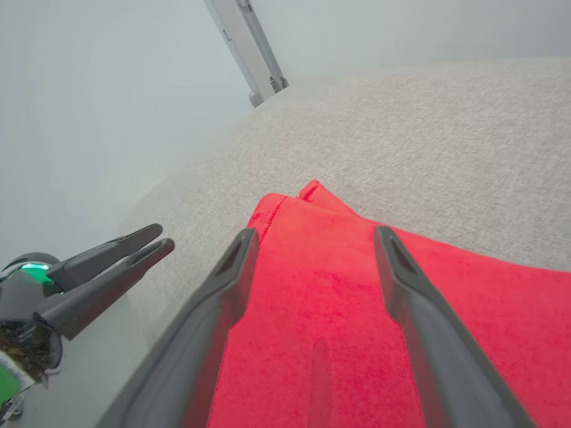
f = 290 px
Question: The spot at (504, 105) closer than 5 in to the lens? Answer yes or no.
Answer: No

Question: Depth reading at the spot at (273, 353)? Use a full sentence.
Answer: Measured from the camera, the spot at (273, 353) is 6.6 in away.

Question: Pick the farther one: the spot at (524, 304) or the spot at (143, 183). Use a full sentence.
Answer: Of the two, the spot at (524, 304) and the spot at (143, 183), the farther is the spot at (143, 183).

Question: Estimate the camera's range to the spot at (567, 117). Use a full sentence.
Answer: The spot at (567, 117) is at a depth of 7.8 in.

Question: please estimate depth for the spot at (257, 369)
Use a full sentence.
Answer: The range from the camera to the spot at (257, 369) is 6.5 in.

